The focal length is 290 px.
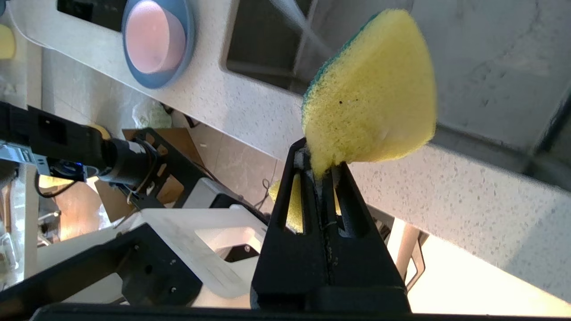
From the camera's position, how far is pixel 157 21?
0.488 m

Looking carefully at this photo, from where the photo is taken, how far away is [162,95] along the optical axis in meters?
0.575

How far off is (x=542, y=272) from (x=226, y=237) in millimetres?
369

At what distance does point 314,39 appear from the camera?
2.069ft

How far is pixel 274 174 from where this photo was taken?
4.944ft

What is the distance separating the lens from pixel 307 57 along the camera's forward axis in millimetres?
646

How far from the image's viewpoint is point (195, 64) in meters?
0.517

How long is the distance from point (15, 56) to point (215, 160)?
971 mm

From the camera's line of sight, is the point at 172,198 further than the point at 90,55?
No

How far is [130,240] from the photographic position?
0.269 m

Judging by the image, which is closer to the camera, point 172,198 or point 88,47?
point 172,198

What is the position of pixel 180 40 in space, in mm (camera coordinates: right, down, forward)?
(-180, -206, 493)

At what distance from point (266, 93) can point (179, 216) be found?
0.221 metres

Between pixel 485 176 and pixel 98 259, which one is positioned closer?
pixel 98 259

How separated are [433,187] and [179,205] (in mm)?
446

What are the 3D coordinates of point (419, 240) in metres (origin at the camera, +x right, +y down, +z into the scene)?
(0.469, 0.283, 1.006)

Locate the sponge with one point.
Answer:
(370, 93)

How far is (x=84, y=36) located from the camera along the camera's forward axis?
74.0cm
